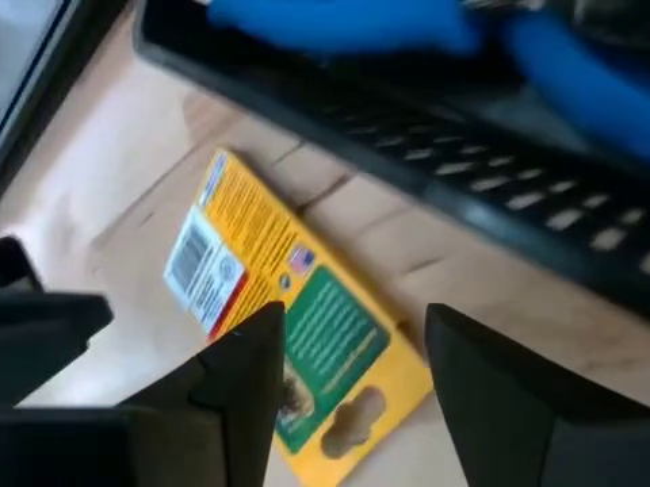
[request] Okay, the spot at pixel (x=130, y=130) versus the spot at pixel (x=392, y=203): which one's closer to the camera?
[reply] the spot at pixel (x=392, y=203)
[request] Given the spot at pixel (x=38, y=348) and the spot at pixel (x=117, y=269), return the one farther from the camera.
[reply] The spot at pixel (x=117, y=269) is the more distant one.
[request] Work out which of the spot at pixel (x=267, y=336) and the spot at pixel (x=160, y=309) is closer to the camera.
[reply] The spot at pixel (x=267, y=336) is in front.
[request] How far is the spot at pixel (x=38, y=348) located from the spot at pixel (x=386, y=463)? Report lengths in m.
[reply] The distance is about 0.12 m.
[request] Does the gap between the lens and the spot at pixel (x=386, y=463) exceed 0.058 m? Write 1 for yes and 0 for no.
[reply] 1
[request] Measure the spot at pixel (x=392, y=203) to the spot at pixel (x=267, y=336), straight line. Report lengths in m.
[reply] ~0.07 m
